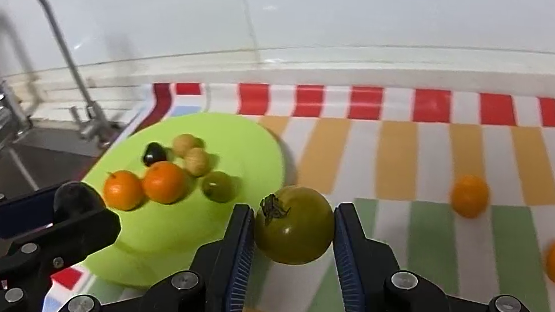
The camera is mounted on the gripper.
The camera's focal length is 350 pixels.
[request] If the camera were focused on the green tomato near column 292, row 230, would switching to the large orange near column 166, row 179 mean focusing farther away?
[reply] yes
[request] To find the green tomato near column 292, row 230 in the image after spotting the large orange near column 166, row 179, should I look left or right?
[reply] right
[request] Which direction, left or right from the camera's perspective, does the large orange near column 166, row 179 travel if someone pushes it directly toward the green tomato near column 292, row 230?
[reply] right
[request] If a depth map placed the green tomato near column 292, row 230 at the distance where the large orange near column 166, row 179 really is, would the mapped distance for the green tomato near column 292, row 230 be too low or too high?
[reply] too high
